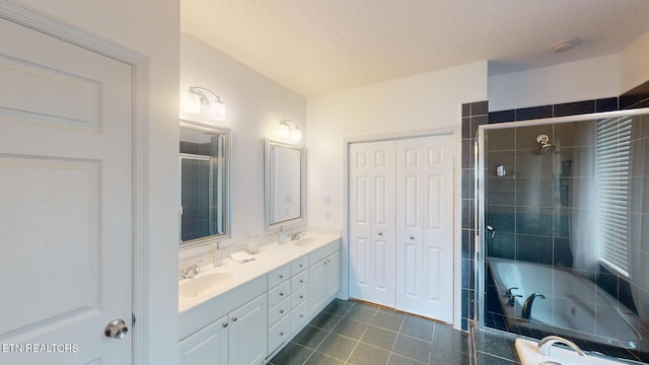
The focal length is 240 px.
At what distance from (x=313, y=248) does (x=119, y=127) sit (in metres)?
1.85

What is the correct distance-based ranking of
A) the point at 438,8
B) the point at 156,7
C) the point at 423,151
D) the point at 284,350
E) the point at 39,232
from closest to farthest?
1. the point at 39,232
2. the point at 156,7
3. the point at 438,8
4. the point at 284,350
5. the point at 423,151

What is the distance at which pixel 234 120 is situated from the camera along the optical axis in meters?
2.20

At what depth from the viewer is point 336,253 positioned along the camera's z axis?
2.90 m

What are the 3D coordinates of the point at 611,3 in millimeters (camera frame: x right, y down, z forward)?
(1812, -1128, 1518)

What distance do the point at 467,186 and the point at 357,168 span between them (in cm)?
119

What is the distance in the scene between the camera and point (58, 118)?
882mm

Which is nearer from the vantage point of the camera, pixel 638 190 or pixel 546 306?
pixel 638 190

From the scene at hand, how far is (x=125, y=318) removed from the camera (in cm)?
104

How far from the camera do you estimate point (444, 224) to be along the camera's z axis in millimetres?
2498

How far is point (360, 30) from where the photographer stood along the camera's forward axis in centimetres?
181

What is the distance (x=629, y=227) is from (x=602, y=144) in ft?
2.12

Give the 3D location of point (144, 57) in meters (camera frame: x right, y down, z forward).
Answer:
(-0.82, -0.57, 1.09)

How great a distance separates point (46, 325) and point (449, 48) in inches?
114

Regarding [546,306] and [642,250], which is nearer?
[642,250]

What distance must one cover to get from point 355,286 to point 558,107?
284 centimetres

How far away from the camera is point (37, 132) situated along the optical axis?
0.83m

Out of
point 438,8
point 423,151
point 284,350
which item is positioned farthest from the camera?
point 423,151

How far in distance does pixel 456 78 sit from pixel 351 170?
4.77 ft

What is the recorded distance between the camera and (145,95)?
110 centimetres

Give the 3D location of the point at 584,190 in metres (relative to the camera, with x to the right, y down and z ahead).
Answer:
(2.16, 0.06, 2.00)

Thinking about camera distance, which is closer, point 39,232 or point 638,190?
point 39,232

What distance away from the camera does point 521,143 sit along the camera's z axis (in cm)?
215
